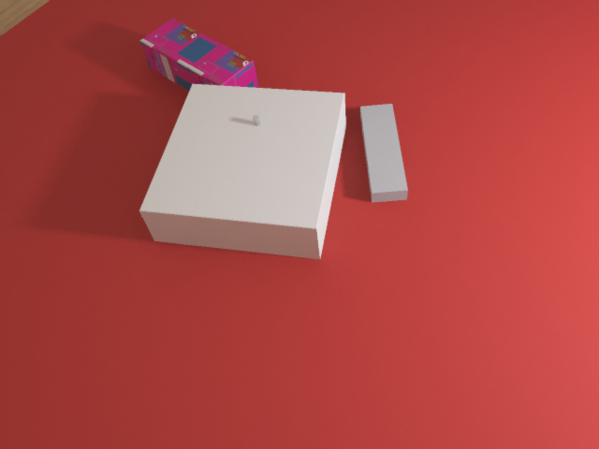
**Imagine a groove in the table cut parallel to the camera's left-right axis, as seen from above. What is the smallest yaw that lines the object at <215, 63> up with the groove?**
41°

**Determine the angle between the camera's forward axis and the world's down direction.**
36°

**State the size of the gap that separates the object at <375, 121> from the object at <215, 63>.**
0.10 metres

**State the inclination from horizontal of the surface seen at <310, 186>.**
0°

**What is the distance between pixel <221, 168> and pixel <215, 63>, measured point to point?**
0.13 metres

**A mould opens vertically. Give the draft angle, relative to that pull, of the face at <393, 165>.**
90°

